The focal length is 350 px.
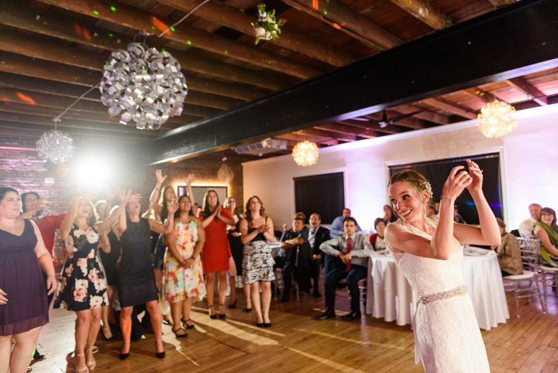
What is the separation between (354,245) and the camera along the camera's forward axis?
500 centimetres

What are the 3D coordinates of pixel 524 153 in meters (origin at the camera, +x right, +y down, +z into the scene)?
(4.65, -0.63, 6.62)

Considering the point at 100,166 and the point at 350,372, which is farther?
the point at 100,166

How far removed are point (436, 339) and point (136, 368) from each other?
3.05m

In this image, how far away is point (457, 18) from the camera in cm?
305

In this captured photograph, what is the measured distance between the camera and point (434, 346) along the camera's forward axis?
5.24ft

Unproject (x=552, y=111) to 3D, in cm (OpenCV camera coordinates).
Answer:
(495, -136, 633)

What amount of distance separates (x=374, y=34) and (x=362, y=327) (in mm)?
3426

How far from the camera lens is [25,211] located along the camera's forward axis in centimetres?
369

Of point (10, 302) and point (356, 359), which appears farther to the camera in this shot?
point (356, 359)

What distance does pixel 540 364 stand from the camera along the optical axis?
10.6 ft

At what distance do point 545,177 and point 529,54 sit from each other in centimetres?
527

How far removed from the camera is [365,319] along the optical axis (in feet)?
15.6

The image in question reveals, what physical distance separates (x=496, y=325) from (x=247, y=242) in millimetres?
3205

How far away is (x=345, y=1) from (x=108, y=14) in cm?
182

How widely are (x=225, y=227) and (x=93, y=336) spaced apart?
7.15ft

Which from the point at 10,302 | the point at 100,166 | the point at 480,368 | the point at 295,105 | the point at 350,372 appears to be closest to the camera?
the point at 480,368

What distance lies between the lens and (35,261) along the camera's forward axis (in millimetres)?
2895

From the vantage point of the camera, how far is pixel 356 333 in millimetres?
4223

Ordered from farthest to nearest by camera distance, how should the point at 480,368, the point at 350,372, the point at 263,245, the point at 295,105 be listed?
the point at 263,245 → the point at 295,105 → the point at 350,372 → the point at 480,368

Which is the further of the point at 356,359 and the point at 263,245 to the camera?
the point at 263,245

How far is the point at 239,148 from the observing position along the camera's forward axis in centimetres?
911

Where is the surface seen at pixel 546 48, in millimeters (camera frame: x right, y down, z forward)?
(1674, -867, 2189)
